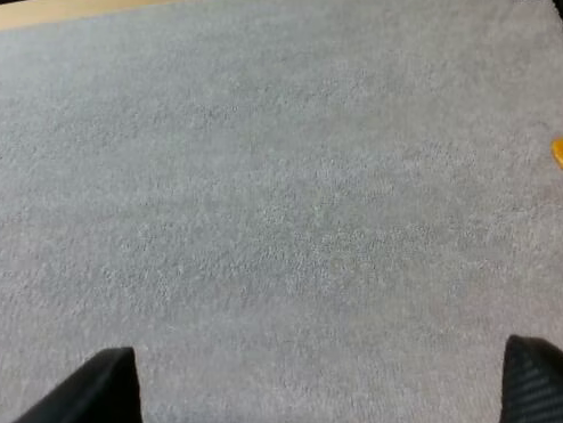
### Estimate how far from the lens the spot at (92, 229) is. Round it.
about 0.49 m

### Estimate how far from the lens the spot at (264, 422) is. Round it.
about 0.37 m

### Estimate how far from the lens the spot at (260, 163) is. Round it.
about 0.51 m

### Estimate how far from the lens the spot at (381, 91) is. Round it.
about 0.55 m

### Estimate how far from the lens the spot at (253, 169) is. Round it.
about 0.51 m

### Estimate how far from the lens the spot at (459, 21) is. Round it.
about 0.59 m

